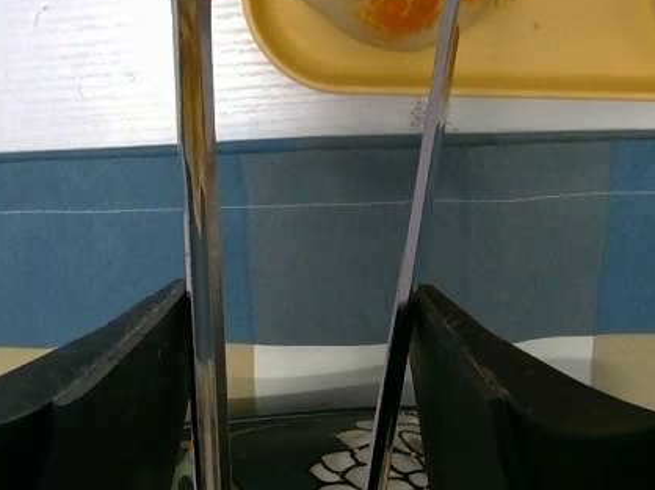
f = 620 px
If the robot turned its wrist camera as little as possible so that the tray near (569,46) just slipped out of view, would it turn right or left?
left
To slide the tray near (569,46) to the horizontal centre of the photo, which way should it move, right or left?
left
